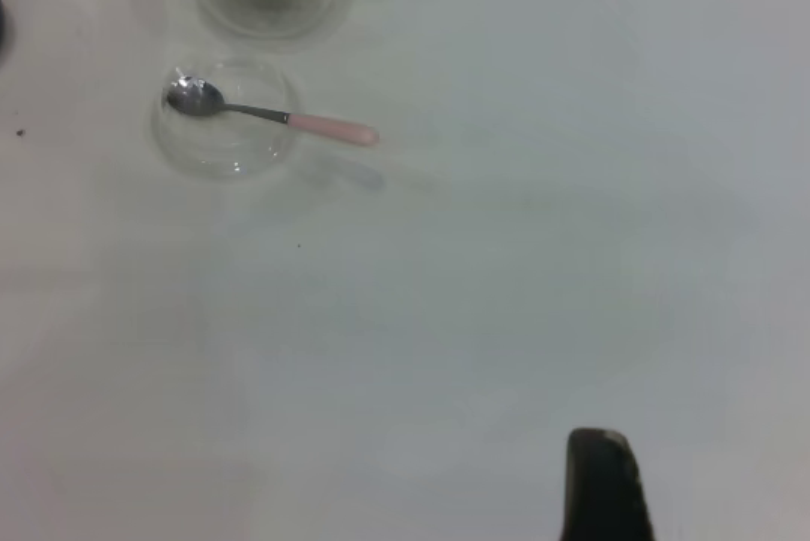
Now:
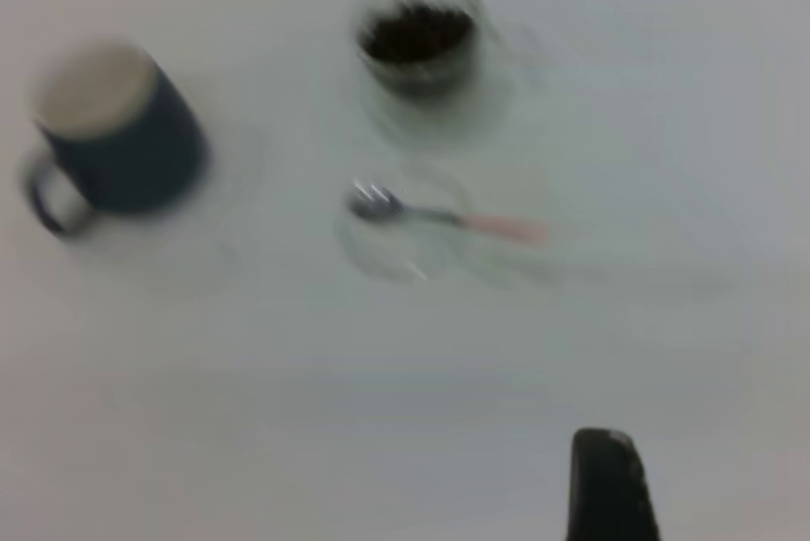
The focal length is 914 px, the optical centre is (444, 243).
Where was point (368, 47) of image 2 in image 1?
out of view
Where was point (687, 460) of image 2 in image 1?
[498, 372]
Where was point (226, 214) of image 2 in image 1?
[24, 95]
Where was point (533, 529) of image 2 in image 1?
[341, 438]
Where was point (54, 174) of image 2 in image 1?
out of view
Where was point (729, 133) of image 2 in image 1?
[565, 55]
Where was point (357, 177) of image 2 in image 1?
[176, 67]
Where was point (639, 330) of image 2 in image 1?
[462, 245]
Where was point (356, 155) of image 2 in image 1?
[177, 43]
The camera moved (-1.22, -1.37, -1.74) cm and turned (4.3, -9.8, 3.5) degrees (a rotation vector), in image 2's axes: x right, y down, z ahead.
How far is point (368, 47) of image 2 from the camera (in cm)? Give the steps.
Match in image 1: out of view, so can't triangulate
Depth by eye ≈ 58.5 cm
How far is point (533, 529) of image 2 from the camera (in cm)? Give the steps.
Match in image 1: (341, 438)
Lens distortion: small
Corrected for the turn = (341, 438) rotated by (-4.3, 9.8, -3.5) degrees = (512, 512)
Shift in x = 512 − 533 = -21 px
Pixels from centre = 512 − 444 = 68 px
Depth = (focal length × move right − pixels from centre × move ahead) / shift = (914 × (-1.22) − 68 × (-1.74)) / (-21) = (-1115.08 − (-118.32)) / (-21) = -996.76 / (-21) = 47.5 cm
